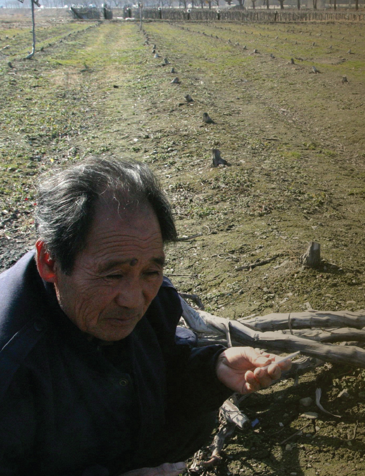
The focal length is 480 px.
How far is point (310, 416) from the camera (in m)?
2.502
